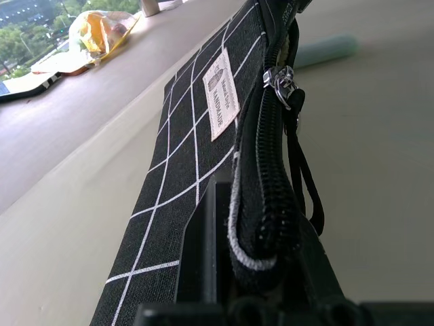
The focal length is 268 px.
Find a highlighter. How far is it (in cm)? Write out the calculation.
Position in the image: (325, 52)
Edges: (321, 38), (327, 61)
Span in pixels = sqrt((327 - 321)^2 + (61 - 38)^2) = 24 px
Actual span ≈ 2.1 cm
Depth = focal length * actual span / span in pixels = 268 * 2.1 / 24 = 23.5 cm
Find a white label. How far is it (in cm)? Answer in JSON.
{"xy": [222, 96], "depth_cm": 15.1}
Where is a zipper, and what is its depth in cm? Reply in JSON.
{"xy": [268, 160], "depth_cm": 6.9}
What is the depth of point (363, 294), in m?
0.09
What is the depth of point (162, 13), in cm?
62.2
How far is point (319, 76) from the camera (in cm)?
21.3
